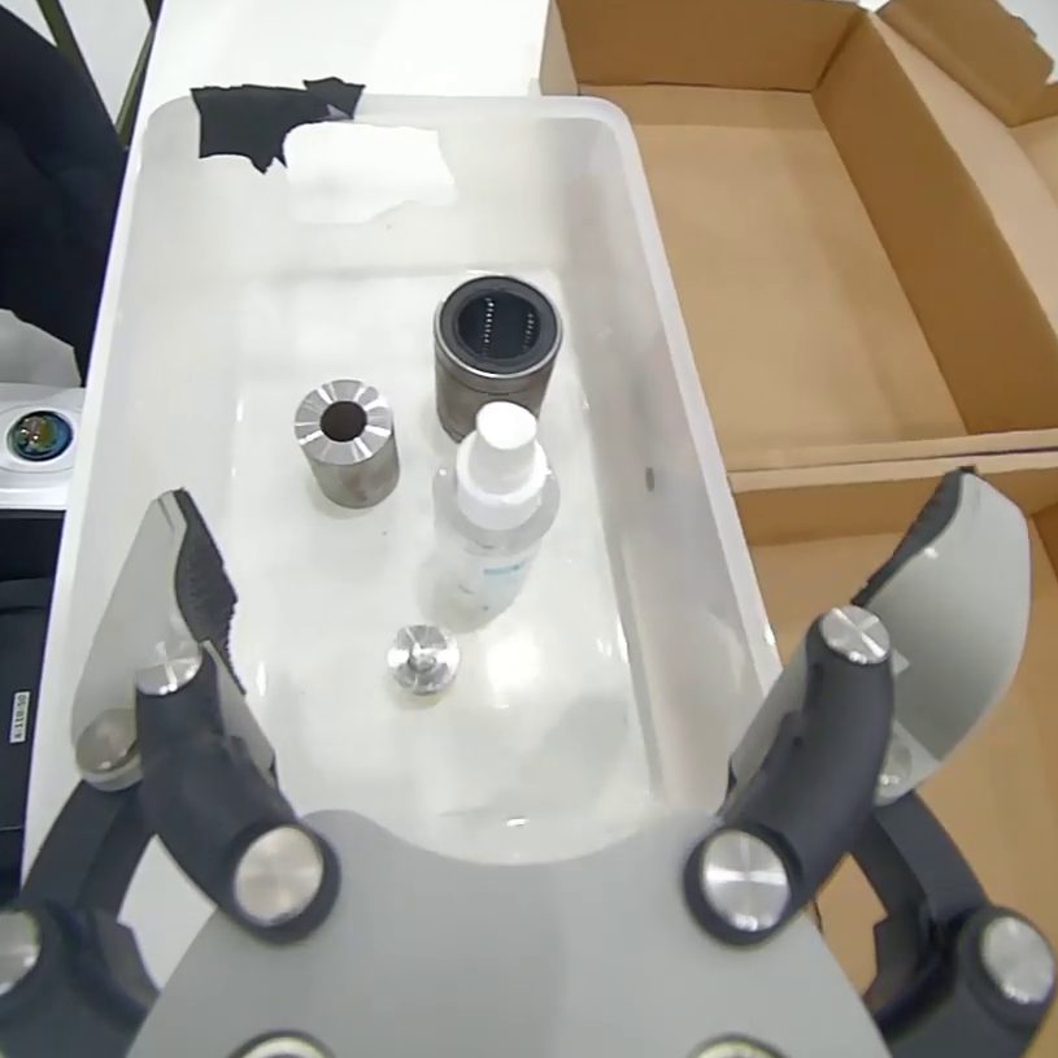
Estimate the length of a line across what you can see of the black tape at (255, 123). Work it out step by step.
Physical span ≈ 3.0 cm
Opposite edges: (276, 87), (279, 163)
Span in pixels = √((279 - 276)² + (163 - 87)²) = 76 px
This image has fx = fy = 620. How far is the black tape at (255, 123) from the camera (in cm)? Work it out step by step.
Depth = focal length × physical span / span in pixels = 620 × 3.0 / 76 = 24.5 cm
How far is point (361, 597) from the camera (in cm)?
26.4
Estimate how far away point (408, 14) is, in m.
0.43
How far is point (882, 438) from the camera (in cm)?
32.7
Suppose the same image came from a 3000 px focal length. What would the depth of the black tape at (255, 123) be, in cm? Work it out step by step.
Depth = focal length × physical span / span in pixels = 3000 × 3.0 / 76 = 118.4 cm
